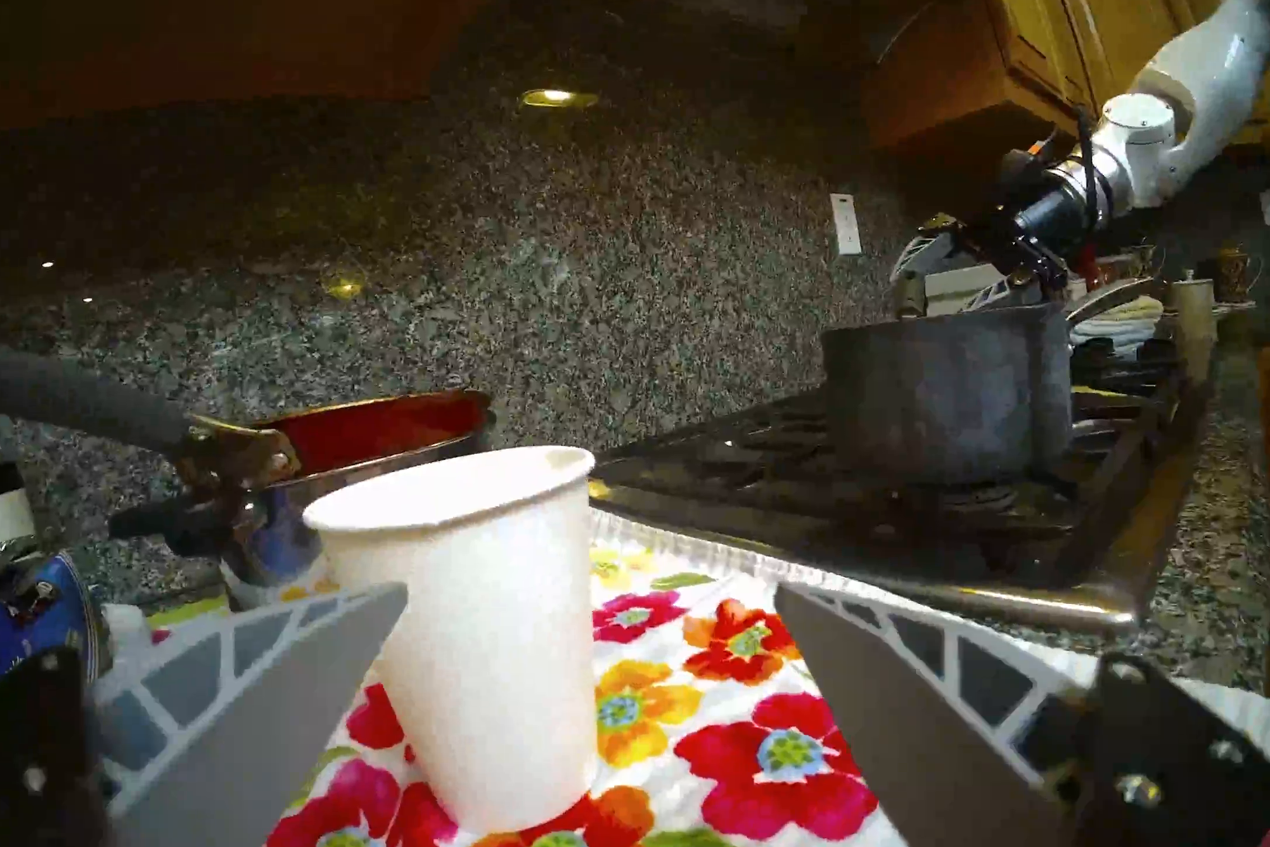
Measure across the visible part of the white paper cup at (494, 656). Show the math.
Real size: about 12.6 cm
Edge pixels: (440, 461), (540, 821)
Apparent size = sqrt((540 - 440)^2 + (821 - 461)^2) = 374 px
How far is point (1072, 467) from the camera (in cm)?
29.2
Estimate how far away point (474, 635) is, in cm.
14.7
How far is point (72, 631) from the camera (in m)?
0.230
